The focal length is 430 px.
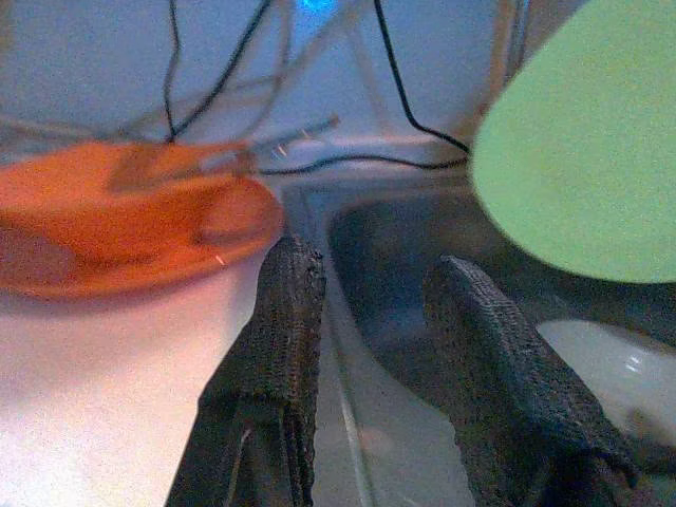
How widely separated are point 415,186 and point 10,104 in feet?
1.47

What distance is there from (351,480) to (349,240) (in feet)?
0.94

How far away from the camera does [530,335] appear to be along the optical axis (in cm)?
7.0

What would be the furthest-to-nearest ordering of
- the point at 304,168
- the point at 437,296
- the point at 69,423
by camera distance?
the point at 304,168 → the point at 69,423 → the point at 437,296

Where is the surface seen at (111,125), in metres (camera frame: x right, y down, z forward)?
(-0.251, -0.148, 0.467)

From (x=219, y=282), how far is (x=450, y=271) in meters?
0.22

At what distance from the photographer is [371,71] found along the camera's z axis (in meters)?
0.49

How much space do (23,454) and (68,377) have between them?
1.72 inches

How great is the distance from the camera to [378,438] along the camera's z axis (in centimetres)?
17.3

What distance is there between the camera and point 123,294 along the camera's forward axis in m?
0.28

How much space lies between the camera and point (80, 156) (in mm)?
368

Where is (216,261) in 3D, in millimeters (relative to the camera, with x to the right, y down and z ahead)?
(-87, 2, 302)

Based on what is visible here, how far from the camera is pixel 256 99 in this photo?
1.580ft

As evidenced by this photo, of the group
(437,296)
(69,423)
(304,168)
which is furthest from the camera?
(304,168)

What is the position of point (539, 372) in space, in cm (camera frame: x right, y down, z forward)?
(3.0, 1.7, 6.4)

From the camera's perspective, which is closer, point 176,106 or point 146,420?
point 146,420

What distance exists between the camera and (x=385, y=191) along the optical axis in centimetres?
46.4

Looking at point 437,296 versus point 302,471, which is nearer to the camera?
point 302,471

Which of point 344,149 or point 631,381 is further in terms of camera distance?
point 344,149

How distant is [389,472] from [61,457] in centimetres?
12.9

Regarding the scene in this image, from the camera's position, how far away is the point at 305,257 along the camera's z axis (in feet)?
0.31

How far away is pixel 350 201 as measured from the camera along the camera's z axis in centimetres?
44.0

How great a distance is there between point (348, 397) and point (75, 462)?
111 millimetres
